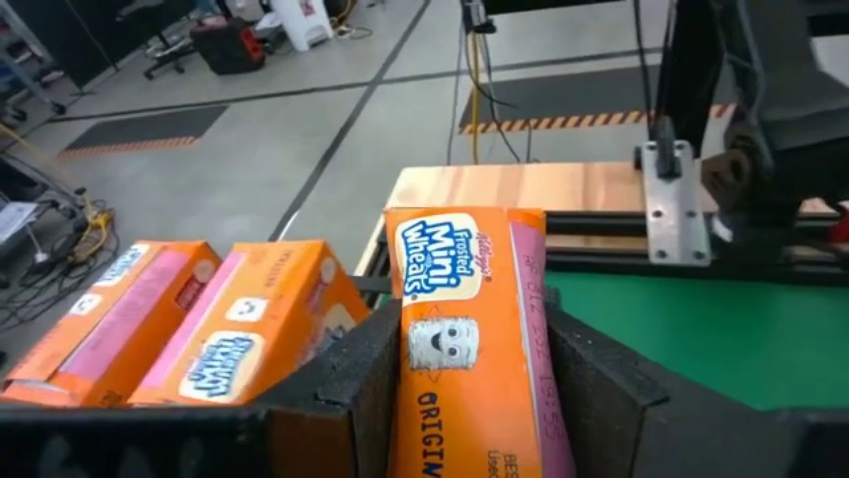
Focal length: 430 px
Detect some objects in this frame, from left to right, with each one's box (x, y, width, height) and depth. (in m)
black floor mat: [58, 106, 169, 52], 3.079 m
black floor mat: [459, 68, 276, 66], 2.100 m

